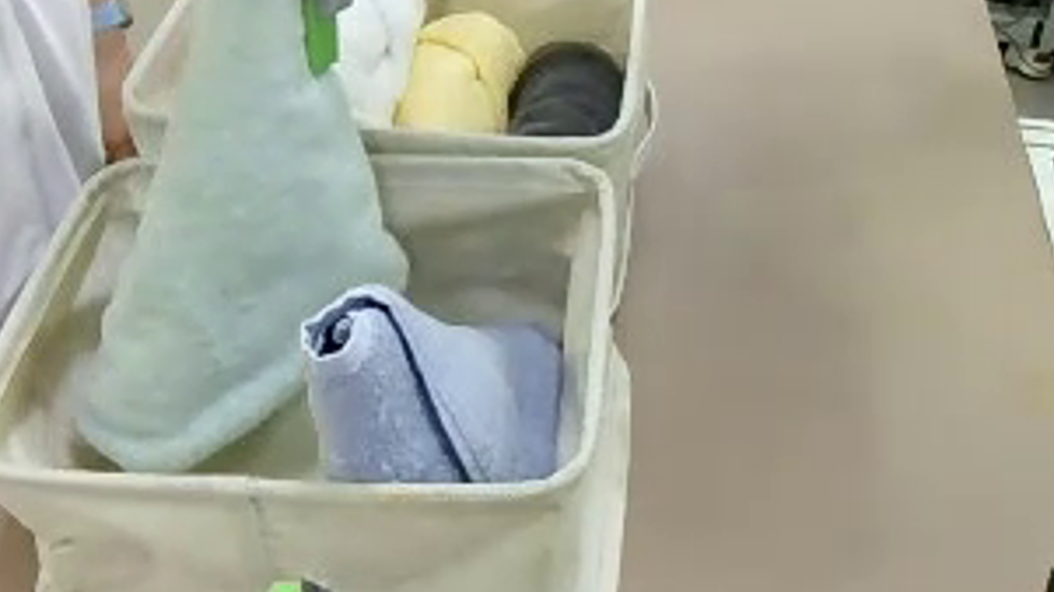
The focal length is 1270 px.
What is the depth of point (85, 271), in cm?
62.8
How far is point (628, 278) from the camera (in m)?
0.767
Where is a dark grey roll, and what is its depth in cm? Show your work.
Location: (569, 92)
Opposite edges: (512, 89), (625, 89)
Size in pixels = 625 - 512 = 113 px
Physical size ≈ 6.9 cm
Depth = focal length · physical size / size in pixels = 1270 · 6.9 / 113 = 77.5 cm
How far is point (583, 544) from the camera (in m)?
0.529
